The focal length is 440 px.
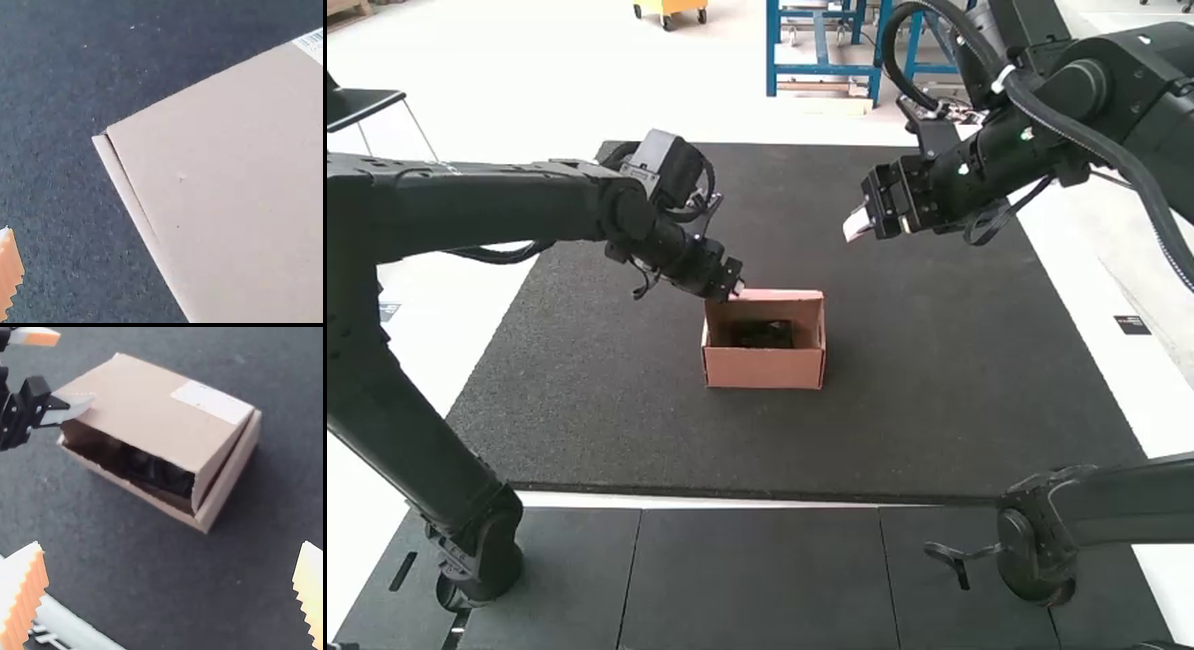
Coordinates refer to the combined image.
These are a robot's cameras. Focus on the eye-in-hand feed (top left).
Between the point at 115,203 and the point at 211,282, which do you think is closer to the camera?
the point at 211,282

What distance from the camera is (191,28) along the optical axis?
0.285m

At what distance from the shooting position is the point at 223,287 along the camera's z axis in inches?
6.14

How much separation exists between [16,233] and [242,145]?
0.536 feet

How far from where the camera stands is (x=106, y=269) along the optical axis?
0.256 meters

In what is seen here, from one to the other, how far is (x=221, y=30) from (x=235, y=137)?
5.36 inches

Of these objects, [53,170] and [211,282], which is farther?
[53,170]

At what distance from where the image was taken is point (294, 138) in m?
0.170

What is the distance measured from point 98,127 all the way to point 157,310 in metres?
0.118

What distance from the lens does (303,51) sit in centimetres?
18.4

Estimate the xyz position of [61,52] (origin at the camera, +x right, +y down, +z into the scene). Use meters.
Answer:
(-0.070, -0.075, 0.288)

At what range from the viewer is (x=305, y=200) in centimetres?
16.1

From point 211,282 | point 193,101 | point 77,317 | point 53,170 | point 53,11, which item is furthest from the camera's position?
point 53,11

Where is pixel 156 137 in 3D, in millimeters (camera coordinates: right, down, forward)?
(-2, -10, 177)

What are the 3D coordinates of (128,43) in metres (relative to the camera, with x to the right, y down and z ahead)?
(-0.023, -0.079, 0.286)

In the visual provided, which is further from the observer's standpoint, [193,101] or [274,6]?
[274,6]

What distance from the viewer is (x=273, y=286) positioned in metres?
0.153

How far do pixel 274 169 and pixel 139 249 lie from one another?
4.61 inches

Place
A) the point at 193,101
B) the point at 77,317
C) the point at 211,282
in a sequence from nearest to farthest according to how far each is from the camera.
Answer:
1. the point at 211,282
2. the point at 193,101
3. the point at 77,317

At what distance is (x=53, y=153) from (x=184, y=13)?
0.129 m

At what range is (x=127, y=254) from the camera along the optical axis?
257 millimetres

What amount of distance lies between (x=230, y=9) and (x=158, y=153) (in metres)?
0.159

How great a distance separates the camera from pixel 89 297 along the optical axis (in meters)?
0.252
